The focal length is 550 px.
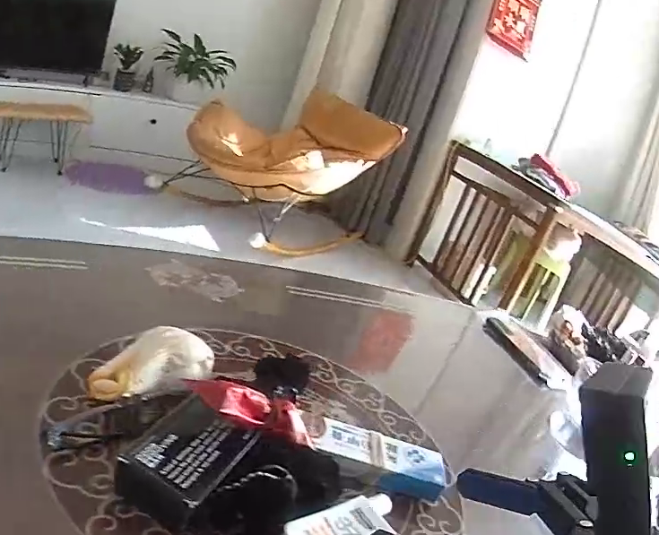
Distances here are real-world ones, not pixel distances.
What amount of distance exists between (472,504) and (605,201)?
3.389 meters

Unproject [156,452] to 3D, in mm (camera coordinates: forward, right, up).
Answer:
(313, -105, -113)

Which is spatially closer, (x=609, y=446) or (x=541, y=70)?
(x=609, y=446)

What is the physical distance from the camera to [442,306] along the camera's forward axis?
0.910 m

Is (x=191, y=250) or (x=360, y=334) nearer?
(x=360, y=334)

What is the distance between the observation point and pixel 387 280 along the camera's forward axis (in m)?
2.535

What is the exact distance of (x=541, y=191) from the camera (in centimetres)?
221.8

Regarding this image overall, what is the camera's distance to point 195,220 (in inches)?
91.41

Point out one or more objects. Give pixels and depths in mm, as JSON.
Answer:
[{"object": "cream plush", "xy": [169, 358], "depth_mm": 403}, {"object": "red packet", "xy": [249, 407], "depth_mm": 359}, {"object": "blue-white carton", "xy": [384, 461], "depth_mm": 420}, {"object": "black box", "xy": [186, 461], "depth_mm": 317}]

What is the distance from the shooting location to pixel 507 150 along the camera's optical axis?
2.839 metres

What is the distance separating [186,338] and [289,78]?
9.494ft

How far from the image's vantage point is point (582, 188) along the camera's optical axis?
10.450 ft

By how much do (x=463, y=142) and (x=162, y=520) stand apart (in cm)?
265.2

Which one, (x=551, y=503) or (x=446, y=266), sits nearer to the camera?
(x=551, y=503)

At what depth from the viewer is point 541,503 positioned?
244 millimetres

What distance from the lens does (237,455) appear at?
0.343 meters

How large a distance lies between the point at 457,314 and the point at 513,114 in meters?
2.228

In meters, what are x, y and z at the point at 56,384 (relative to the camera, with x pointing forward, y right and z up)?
(0.381, -0.210, -0.086)
